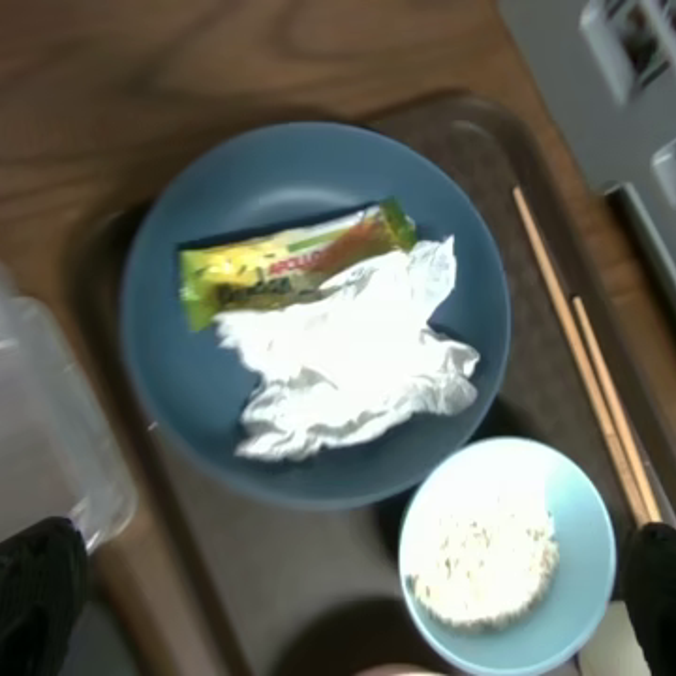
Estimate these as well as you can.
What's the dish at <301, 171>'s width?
0.203 metres
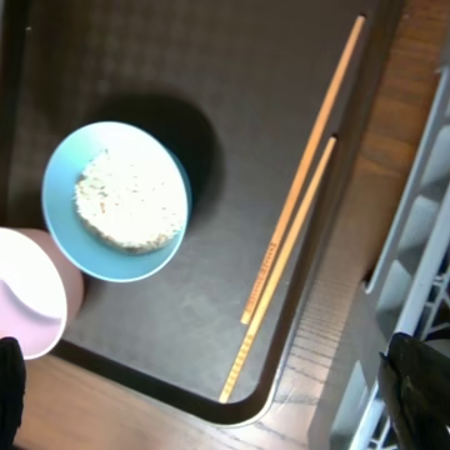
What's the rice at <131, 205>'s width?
0.096 metres
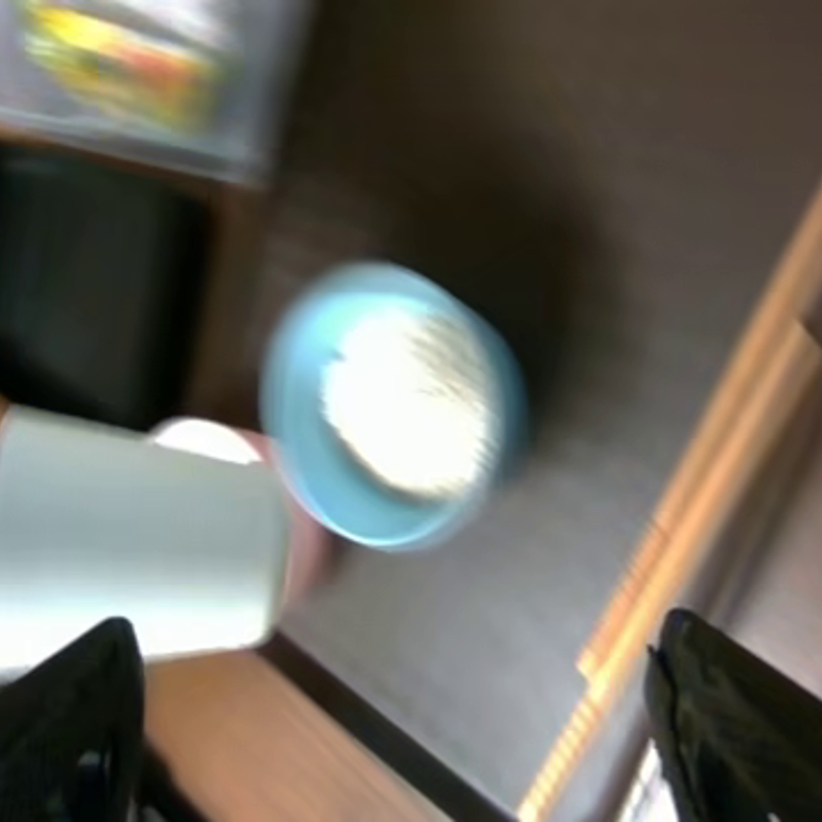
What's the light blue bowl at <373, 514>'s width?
0.124 metres
